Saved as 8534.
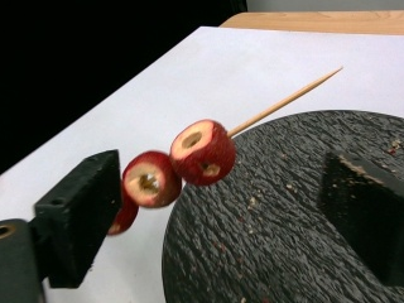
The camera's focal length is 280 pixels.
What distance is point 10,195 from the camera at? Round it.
38 centimetres.
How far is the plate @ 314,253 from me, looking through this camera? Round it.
17 centimetres.
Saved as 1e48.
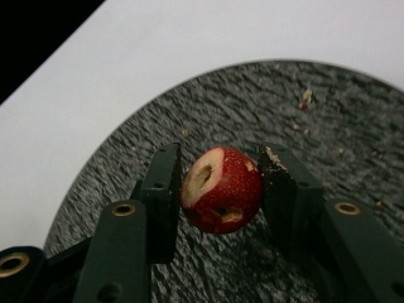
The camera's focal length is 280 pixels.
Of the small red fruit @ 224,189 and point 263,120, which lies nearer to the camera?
The small red fruit @ 224,189.
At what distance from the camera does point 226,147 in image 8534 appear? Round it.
12 centimetres.
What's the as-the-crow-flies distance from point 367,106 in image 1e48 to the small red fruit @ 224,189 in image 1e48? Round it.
9 centimetres.
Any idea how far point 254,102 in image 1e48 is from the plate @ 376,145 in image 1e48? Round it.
7 centimetres.
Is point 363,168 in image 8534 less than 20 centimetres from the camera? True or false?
True.
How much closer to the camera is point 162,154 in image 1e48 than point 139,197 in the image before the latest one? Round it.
3 centimetres.
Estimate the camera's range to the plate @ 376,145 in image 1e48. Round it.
12 centimetres.
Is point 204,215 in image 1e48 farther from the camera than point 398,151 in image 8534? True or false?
False.
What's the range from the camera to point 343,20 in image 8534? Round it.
38 centimetres.
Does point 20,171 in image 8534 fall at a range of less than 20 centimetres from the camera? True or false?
False.
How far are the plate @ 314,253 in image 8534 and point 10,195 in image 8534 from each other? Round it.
39 centimetres.
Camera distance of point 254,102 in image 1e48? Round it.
17 centimetres.
